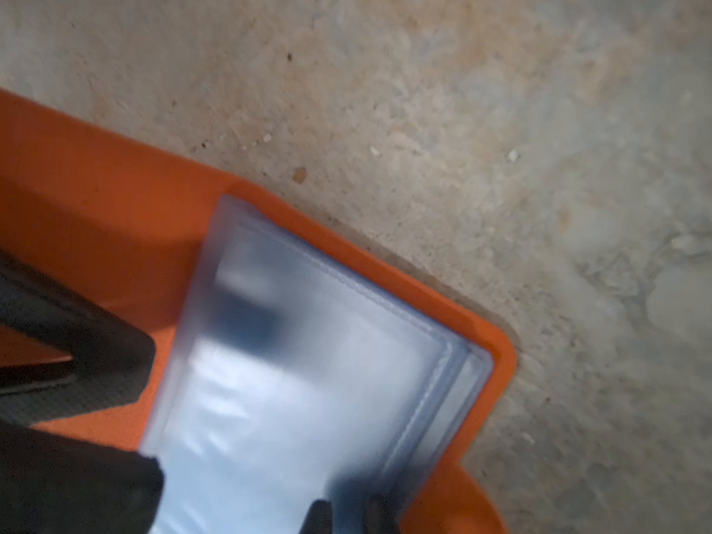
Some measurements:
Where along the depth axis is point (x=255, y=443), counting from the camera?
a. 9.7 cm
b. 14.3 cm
a. 9.7 cm
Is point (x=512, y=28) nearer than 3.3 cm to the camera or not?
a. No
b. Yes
a. No
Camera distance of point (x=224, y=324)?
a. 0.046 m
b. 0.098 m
b. 0.098 m
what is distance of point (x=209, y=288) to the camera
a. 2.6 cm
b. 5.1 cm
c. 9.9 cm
c. 9.9 cm
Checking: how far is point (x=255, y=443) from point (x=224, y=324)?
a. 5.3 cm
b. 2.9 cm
b. 2.9 cm
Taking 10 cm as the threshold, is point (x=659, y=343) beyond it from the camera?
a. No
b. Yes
a. No
